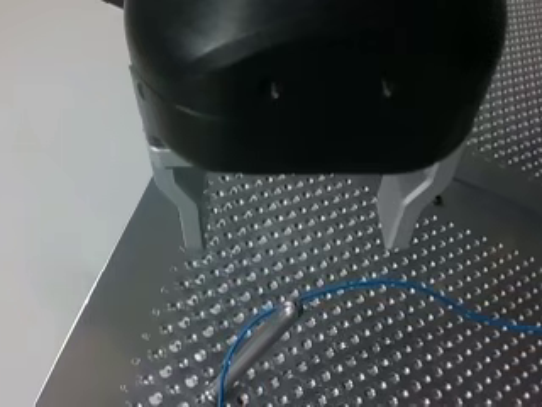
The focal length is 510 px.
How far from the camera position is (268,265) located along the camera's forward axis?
1.470 ft

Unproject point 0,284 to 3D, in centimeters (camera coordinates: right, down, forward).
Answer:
(-19.6, 5.8, 36.8)

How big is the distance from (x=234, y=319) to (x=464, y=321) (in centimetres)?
22.5

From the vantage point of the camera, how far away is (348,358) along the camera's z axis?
1.398 feet

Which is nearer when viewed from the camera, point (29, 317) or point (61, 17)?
point (29, 317)

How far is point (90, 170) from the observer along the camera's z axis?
0.449m

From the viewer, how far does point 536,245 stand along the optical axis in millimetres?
582

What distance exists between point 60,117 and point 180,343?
0.242m

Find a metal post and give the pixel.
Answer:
[270,333]

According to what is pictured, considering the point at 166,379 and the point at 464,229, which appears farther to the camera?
the point at 464,229

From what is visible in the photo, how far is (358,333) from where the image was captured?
1.447 ft

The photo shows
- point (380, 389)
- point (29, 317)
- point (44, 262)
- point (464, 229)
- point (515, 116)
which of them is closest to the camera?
point (29, 317)

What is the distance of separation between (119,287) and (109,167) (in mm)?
121

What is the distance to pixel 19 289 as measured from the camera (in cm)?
37.0

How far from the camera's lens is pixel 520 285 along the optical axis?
21.21 inches

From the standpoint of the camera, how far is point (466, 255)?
53.6 centimetres

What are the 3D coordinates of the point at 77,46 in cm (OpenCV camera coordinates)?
(-20.3, -16.4, 54.0)

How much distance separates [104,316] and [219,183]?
16.4cm
